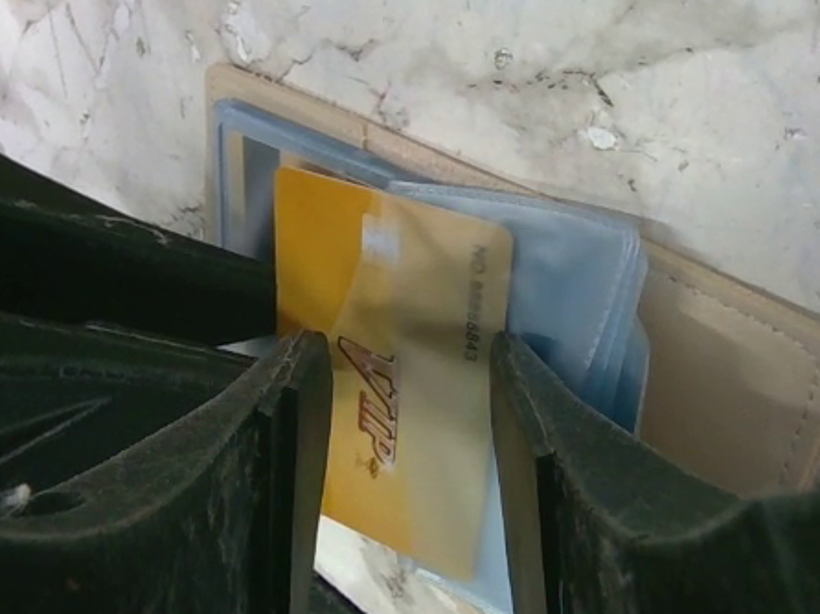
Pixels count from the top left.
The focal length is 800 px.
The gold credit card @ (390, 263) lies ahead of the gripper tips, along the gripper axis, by 17 mm.
